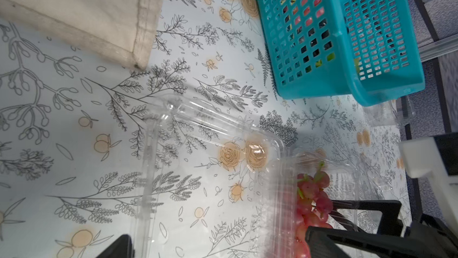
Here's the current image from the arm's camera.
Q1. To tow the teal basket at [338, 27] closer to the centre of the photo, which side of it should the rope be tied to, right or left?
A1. left

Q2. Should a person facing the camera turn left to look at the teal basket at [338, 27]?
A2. yes

